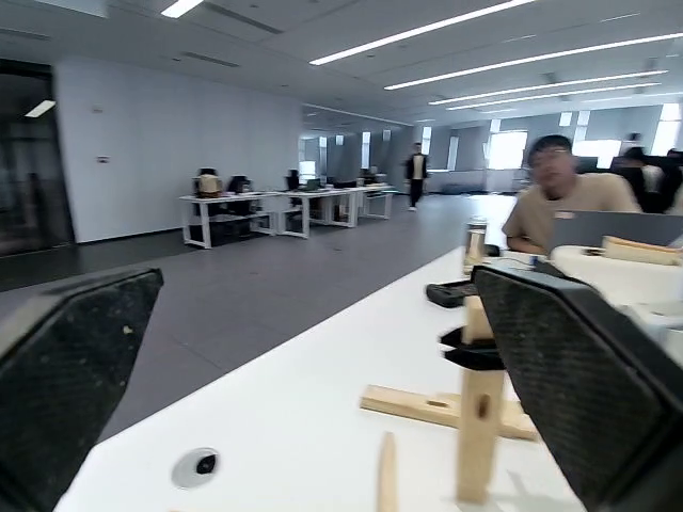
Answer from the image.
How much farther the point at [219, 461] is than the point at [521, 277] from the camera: thirty-five centimetres.
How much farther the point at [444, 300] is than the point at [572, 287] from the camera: eighty-five centimetres.
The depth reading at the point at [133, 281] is eight centimetres.
